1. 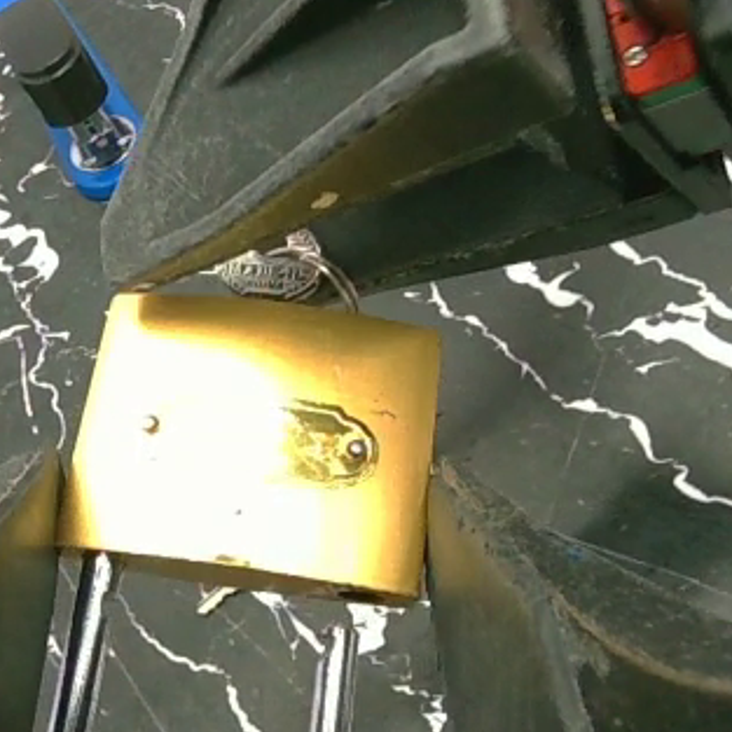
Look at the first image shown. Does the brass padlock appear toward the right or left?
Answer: left
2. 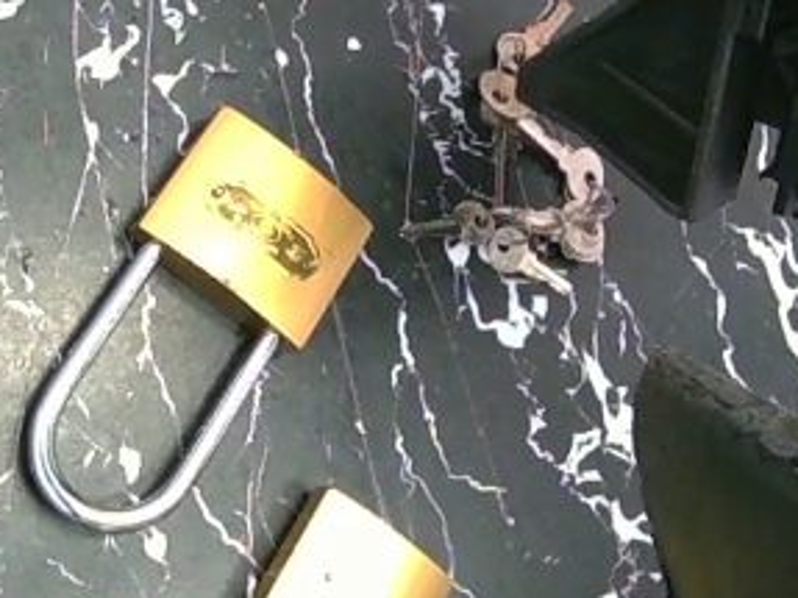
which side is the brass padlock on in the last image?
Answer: left
